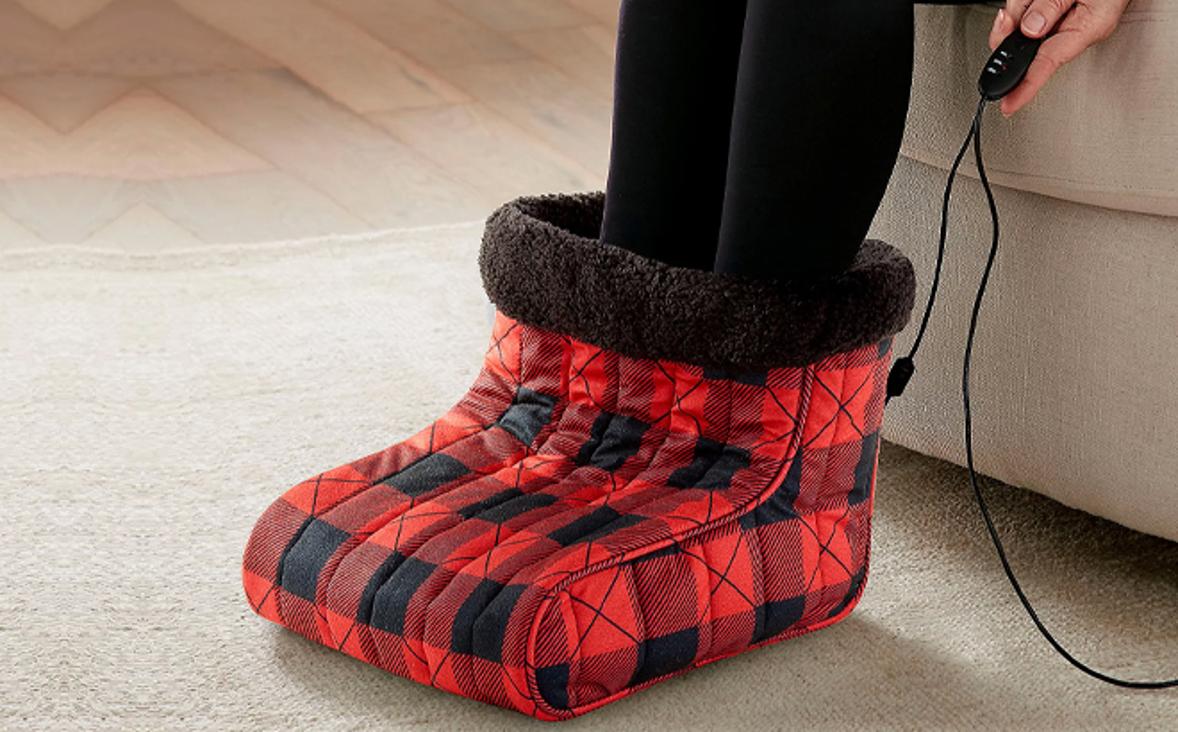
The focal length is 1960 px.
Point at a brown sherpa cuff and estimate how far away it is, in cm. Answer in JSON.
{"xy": [679, 300], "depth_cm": 132.2}
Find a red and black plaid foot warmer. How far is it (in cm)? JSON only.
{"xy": [607, 477], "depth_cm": 138.1}
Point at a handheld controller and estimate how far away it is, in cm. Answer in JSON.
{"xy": [1007, 65], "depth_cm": 131.0}
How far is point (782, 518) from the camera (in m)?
1.325
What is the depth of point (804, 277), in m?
1.337
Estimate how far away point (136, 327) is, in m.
1.922
